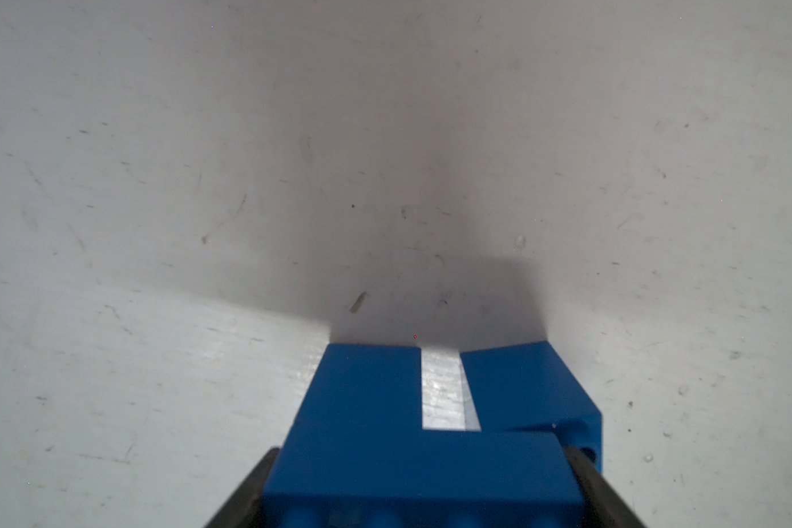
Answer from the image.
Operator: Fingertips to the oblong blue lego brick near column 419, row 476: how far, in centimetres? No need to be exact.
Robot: 2 centimetres
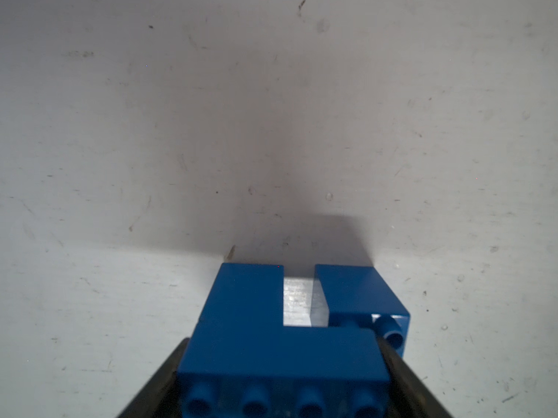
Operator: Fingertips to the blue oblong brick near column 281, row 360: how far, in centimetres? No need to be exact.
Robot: 3 centimetres
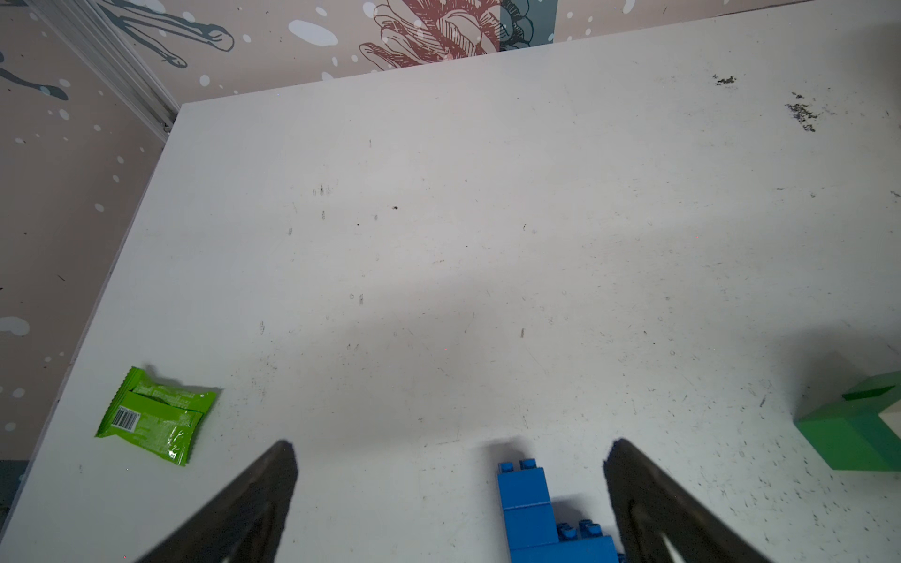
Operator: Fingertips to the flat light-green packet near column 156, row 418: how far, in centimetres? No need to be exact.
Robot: 30 centimetres
